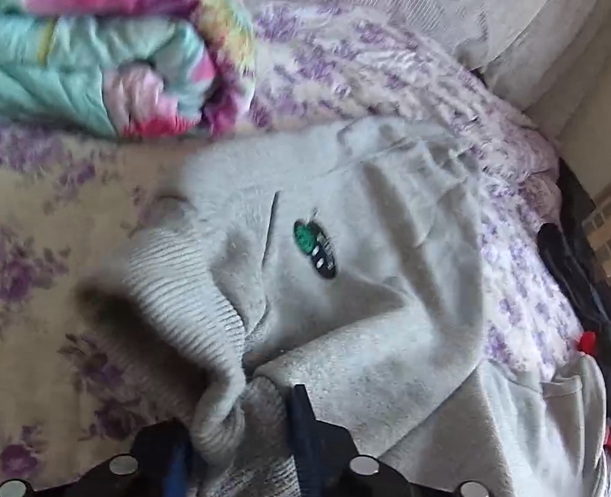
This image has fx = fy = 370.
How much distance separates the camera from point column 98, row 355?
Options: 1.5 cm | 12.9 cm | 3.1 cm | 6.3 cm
12.9 cm
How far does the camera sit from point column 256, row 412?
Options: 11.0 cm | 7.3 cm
11.0 cm
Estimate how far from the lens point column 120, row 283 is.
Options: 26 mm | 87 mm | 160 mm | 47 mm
87 mm
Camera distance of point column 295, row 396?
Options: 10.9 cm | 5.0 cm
10.9 cm
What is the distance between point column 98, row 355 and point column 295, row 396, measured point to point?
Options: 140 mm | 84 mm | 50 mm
84 mm
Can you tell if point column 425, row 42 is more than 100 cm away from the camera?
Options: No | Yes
No
